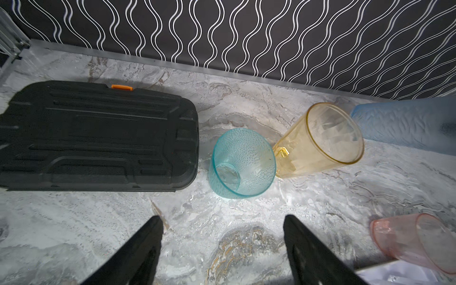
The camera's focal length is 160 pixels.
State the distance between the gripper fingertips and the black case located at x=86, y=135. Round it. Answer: 9 in
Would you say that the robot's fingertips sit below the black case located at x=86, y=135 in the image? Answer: yes
